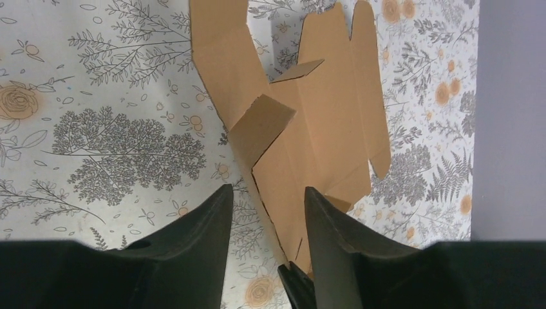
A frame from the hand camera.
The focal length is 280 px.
the cardboard at 304,120 distance from viewpoint (cm): 34.2
sideways move to the cardboard at 304,120 (cm): right by 3.9
